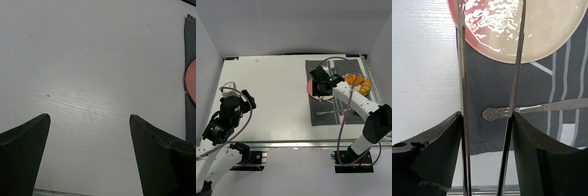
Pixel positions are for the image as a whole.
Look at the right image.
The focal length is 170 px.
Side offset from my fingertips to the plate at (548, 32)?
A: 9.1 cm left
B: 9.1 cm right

B

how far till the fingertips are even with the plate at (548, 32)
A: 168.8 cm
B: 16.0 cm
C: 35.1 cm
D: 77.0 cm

B

